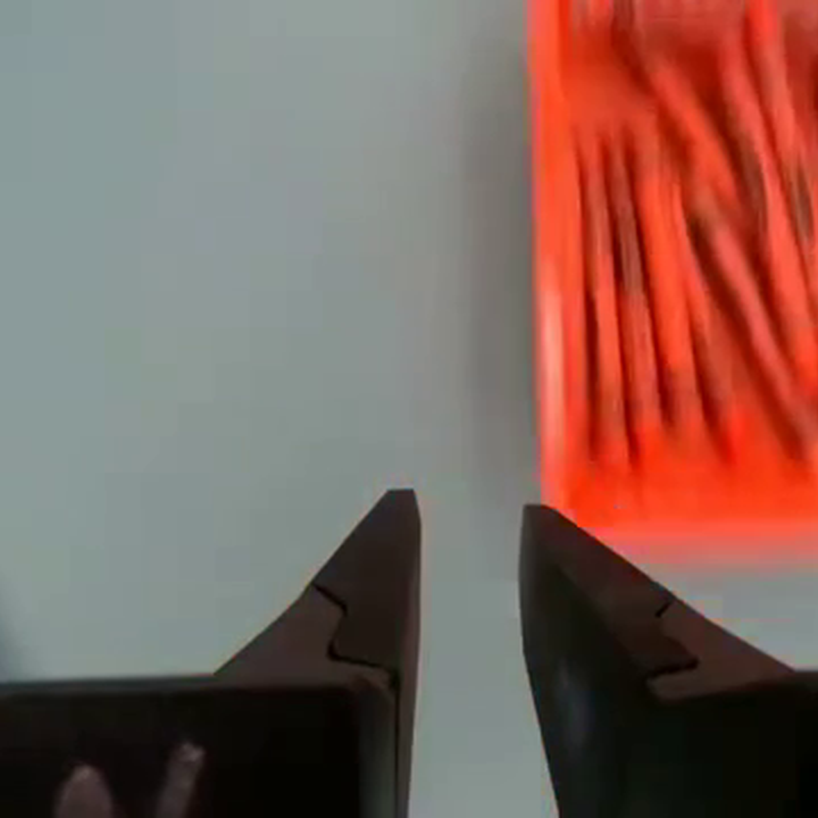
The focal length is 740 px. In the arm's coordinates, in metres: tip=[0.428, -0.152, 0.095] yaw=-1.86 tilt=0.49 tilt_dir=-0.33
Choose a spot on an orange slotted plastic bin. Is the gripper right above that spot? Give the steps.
Orange slotted plastic bin: at (805, 271)
Going straight down, the gripper lands at: (440, 524)
Gap right in the picture ≈ 0.101 m
Gap up in the picture ≈ 0.069 m
Picture right, in the arm's axes = (cos(yaw), sin(yaw)) = (cos(-1.86), sin(-1.86)) = (-0.285, -0.958)
Picture up, in the arm's axes = (-sin(yaw), cos(yaw)) = (0.958, -0.285)
Move = gap right * picture right + gap up * picture up = 0.101 * (-0.285, -0.958) + 0.069 * (0.958, -0.285) = (0.037, -0.116) m
Goal = tip + move = (0.428, -0.152) + (0.037, -0.116) = (0.465, -0.268) m
Length of the move = sqrt(0.037^2 + (-0.116)^2) = 0.122 m
Lined up (within 0.02 m)? 0.122 >= 0.02, so no
